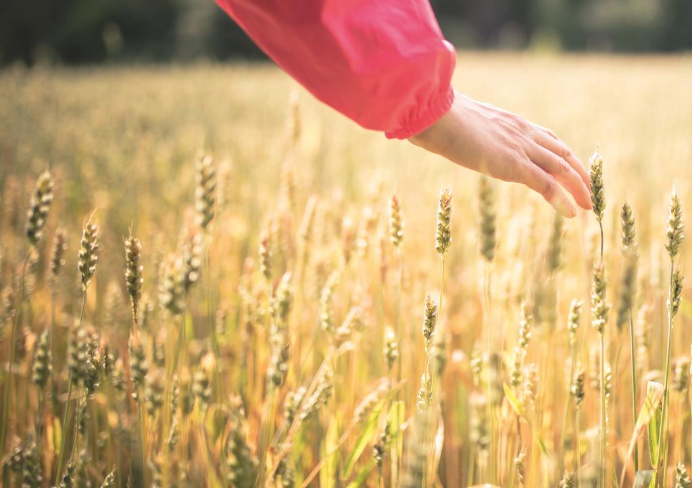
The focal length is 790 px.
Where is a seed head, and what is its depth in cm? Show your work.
Position in the image: (134, 274)
Endpoints: (131, 234), (136, 324)
Span in pixels = √((136 - 131)² + (324 - 234)²) = 90 px
Actual span ≈ 8.9 cm
Depth = focal length · actual span / span in pixels = 790 · 8.9 / 90 = 78.1 cm
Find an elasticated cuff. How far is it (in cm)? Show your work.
Position in the image: (425, 117)
Endpoints: (387, 138), (453, 96)
Span in pixels = √((453 - 387)² + (138 - 96)²) = 78 px
Actual span ≈ 8.1 cm
Depth = focal length · actual span / span in pixels = 790 · 8.1 / 78 = 82.0 cm
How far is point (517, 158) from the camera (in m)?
0.85
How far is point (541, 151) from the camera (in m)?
0.88
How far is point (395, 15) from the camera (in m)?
0.80
